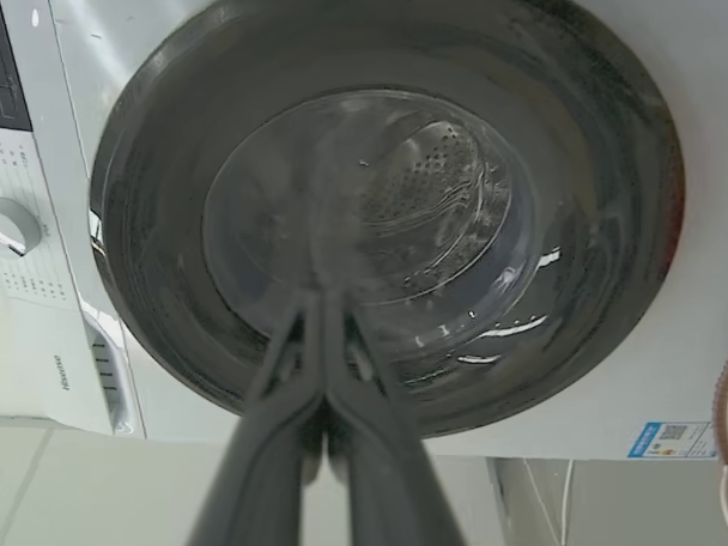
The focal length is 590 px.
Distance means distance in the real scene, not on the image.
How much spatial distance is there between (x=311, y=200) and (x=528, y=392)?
29.0cm

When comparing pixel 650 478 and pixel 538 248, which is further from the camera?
pixel 650 478

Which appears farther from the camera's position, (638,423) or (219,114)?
(638,423)

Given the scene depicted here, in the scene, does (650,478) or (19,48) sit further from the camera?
(650,478)

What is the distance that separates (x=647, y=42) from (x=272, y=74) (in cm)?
27.0

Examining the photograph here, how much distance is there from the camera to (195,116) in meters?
0.43

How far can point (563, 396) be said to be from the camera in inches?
26.30

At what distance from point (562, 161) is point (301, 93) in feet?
0.67

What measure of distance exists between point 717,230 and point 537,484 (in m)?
1.05

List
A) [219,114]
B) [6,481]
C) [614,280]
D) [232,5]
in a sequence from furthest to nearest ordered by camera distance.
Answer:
[6,481], [614,280], [219,114], [232,5]

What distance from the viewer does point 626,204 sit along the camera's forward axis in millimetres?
474

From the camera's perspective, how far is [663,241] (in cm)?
49.2

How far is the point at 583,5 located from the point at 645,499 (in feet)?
2.76

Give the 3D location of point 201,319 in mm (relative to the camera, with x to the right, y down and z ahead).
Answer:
(-159, 44, 561)

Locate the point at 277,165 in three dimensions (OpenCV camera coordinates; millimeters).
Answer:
(-76, -92, 501)

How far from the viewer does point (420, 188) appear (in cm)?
54.7

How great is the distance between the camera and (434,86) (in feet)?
1.42

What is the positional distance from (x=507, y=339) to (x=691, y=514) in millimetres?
500

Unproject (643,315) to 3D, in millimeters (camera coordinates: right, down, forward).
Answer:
(271, 41, 600)

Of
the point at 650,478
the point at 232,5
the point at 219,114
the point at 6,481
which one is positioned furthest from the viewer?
the point at 6,481

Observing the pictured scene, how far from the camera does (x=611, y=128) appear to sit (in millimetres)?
437

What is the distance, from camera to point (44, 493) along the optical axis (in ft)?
4.44

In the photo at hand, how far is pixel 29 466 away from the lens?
4.623 ft
